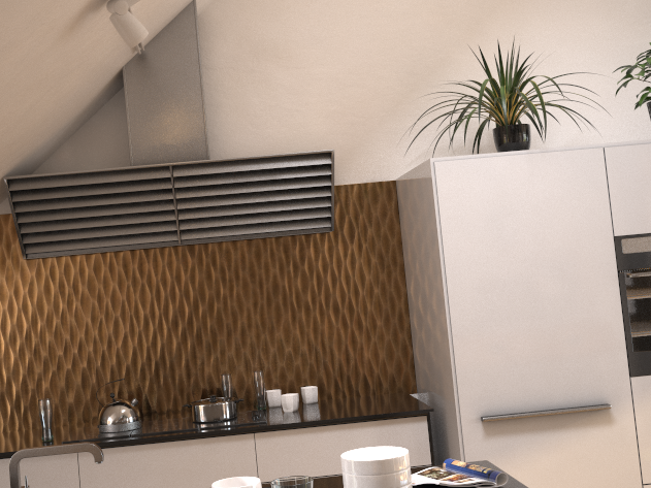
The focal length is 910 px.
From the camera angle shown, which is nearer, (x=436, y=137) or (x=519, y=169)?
(x=519, y=169)

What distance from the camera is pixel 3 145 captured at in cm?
377

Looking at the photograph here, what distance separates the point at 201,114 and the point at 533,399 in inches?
77.4

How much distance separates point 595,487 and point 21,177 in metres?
2.86

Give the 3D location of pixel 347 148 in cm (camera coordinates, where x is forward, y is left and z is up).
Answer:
(466, -11, 49)

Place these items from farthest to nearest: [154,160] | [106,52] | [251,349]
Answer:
[251,349], [154,160], [106,52]

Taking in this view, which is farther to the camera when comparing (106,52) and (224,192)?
(224,192)

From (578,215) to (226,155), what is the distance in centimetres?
173

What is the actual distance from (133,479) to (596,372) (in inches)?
79.4

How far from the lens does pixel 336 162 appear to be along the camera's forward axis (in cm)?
465

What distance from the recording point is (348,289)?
15.2 feet

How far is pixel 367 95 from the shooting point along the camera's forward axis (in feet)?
15.4

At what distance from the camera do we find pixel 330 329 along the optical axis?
4.61 m

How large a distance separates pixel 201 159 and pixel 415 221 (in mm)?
1045

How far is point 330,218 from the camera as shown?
4.55 m

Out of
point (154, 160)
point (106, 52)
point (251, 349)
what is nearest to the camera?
point (106, 52)

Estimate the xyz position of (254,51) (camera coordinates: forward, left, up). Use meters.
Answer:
(4.63, 0.36, 0.98)

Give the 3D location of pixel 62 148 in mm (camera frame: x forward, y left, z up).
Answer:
(4502, 1317, 480)

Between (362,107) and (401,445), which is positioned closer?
(401,445)

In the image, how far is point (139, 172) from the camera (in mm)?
4219

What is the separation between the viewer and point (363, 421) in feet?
13.2

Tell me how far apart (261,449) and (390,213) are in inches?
55.3

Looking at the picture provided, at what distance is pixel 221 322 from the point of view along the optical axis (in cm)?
455
